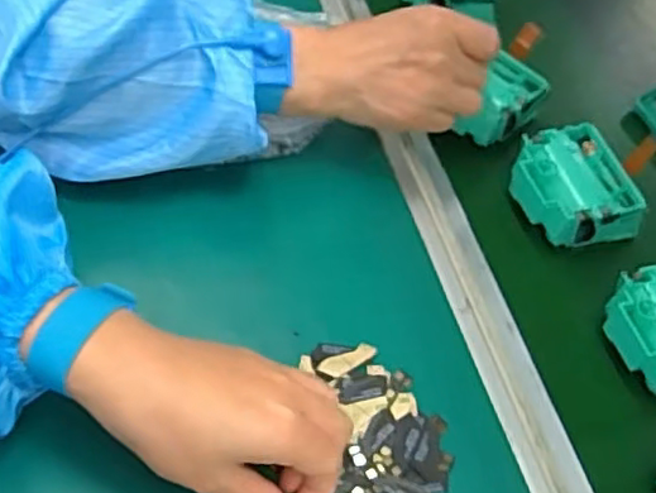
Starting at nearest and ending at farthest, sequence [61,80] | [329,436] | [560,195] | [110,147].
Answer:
[329,436]
[61,80]
[110,147]
[560,195]

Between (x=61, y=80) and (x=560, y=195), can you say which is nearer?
(x=61, y=80)

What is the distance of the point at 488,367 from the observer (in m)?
0.464

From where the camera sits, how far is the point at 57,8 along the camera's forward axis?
418mm

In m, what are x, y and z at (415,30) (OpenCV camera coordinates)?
(0.049, -0.125, 0.490)

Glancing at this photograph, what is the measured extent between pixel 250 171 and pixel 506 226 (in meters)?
0.180

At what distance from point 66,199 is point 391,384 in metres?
0.237

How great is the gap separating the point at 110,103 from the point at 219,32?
7.4cm

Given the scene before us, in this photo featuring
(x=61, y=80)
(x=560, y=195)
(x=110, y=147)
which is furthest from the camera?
(x=560, y=195)

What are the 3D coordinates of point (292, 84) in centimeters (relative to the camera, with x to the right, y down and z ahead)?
(-2.3, -9.4, 47.4)

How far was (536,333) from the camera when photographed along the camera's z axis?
519 millimetres

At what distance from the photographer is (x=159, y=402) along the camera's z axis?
1.075 ft

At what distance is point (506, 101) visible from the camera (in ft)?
1.870

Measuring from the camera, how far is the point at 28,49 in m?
0.417

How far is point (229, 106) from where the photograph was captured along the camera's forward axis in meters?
0.454

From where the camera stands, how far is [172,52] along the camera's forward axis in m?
0.445

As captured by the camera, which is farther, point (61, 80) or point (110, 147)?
point (110, 147)

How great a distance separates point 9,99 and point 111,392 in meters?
0.190

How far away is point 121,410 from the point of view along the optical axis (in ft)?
1.071

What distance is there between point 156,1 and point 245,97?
2.77 inches

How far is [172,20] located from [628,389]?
349mm

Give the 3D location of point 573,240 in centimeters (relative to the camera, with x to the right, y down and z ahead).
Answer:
(15.8, 0.0, 52.5)
